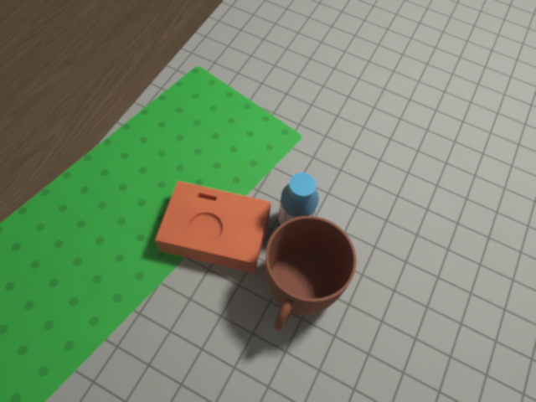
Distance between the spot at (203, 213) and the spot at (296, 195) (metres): 0.126
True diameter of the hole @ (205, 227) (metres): 0.042
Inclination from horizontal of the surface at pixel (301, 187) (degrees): 0
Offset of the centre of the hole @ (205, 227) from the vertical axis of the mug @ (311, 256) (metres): 0.130
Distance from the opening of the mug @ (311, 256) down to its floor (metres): 0.079
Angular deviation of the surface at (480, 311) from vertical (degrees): 90
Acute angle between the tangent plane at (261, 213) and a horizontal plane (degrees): 0
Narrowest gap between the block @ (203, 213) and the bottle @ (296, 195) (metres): 0.011
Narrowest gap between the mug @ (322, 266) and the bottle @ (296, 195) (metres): 0.011
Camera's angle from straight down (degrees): 28
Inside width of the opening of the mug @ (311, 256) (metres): 0.090
